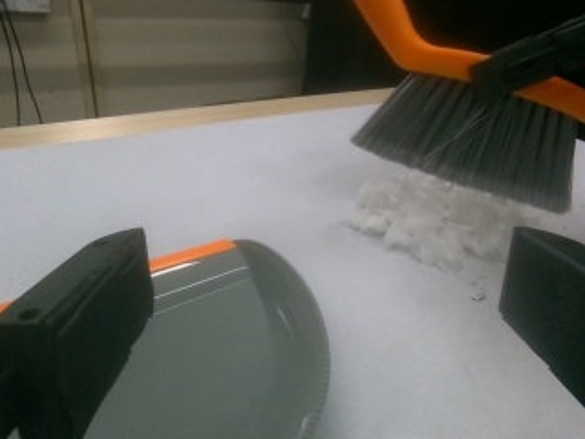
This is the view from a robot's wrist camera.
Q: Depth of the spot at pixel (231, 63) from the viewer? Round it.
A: From where the picture was taken, the spot at pixel (231, 63) is about 1.64 m away.
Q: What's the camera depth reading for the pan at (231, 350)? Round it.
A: Looking through the camera, the pan at (231, 350) is about 0.19 m away.
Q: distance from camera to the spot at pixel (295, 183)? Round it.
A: From the viewpoint of this photo, the spot at pixel (295, 183) is 0.34 m away.
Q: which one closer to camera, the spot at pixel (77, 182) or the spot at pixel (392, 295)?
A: Of the spot at pixel (77, 182) and the spot at pixel (392, 295), nearest the camera position is the spot at pixel (392, 295).
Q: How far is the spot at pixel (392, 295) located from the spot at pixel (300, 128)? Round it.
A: Measured in 3D, the distance from the spot at pixel (392, 295) to the spot at pixel (300, 128) is 0.26 m.
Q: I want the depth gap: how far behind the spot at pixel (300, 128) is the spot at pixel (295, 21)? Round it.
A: Behind the spot at pixel (300, 128), at a greater camera distance, sits the spot at pixel (295, 21), by 1.26 m.
